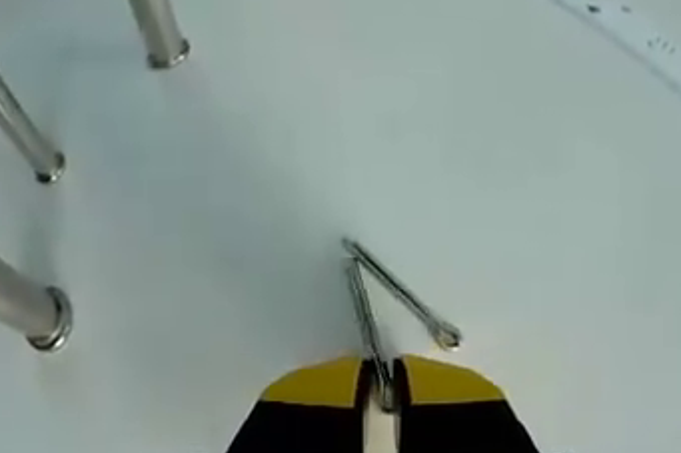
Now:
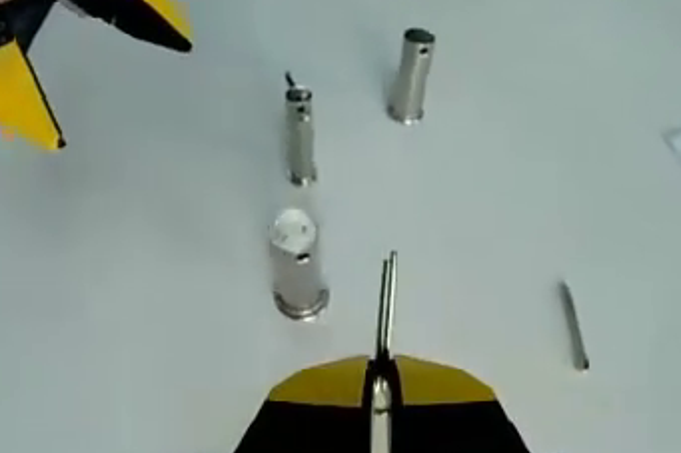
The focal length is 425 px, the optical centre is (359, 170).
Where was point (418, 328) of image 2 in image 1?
[183, 333]
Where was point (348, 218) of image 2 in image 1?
[98, 206]
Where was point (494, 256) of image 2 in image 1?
[285, 202]
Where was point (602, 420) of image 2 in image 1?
hidden
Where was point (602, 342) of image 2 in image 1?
[489, 290]
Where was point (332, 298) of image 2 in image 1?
[83, 313]
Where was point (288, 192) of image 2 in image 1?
[42, 195]
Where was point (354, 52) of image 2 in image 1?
[128, 12]
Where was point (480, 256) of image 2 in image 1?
[264, 208]
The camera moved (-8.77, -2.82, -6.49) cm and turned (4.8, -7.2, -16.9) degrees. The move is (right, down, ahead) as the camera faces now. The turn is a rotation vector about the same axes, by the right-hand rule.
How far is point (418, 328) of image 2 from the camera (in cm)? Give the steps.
Match in image 1: (183, 333)
Lens distortion: too large to triangulate
Estimated depth ≈ 19.6 cm
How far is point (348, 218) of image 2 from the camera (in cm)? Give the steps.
Match in image 1: (98, 206)
Lens distortion: too large to triangulate
Estimated depth ≈ 23.5 cm
